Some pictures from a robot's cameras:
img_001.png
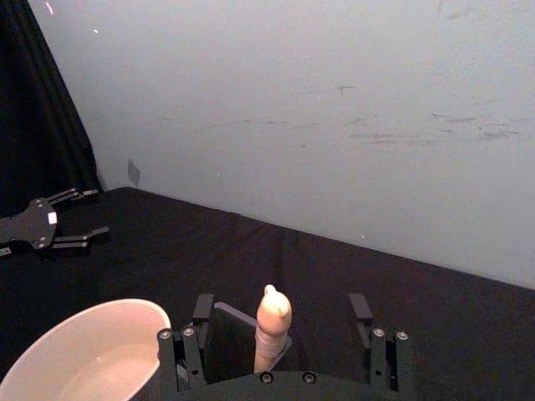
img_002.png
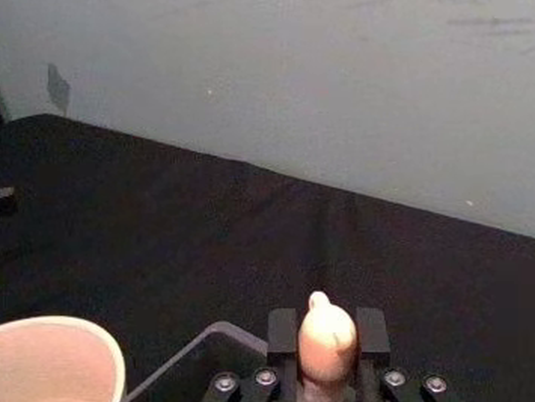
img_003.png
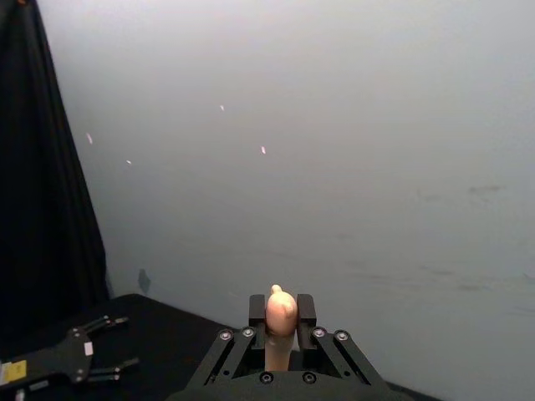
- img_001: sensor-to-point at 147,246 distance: 567 millimetres.
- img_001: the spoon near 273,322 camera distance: 160 millimetres.
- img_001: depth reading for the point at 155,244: 565 millimetres.
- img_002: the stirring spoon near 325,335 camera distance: 152 millimetres.
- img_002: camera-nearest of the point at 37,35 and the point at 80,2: The point at 80,2.
